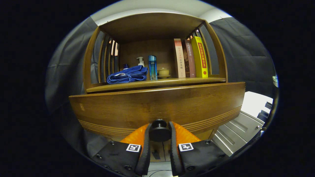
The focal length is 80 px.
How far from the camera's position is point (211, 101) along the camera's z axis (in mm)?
162

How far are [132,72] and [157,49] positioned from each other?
358 mm

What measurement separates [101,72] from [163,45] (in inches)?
19.78

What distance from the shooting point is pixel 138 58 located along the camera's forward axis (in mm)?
514

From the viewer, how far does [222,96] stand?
16.2cm

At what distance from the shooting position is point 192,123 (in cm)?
16.5

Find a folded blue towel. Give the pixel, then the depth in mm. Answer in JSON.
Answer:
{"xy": [128, 75], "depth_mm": 321}

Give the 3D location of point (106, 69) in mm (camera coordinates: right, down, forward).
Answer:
(-304, -140, 369)

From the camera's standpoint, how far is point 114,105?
0.148 meters

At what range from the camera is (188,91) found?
0.510ft

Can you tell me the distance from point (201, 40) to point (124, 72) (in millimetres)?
476

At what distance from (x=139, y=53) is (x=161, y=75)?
275 millimetres

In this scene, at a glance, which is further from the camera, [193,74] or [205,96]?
[193,74]

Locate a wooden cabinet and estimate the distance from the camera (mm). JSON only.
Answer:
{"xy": [157, 108], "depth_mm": 156}

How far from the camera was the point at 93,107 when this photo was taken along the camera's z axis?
5.79 inches

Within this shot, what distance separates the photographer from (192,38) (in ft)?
1.133

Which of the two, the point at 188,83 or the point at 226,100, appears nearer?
the point at 226,100

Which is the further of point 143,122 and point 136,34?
point 136,34

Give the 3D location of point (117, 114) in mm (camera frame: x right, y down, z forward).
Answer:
(-92, 57, 151)

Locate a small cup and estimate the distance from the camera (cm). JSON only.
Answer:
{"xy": [163, 72], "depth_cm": 49.8}
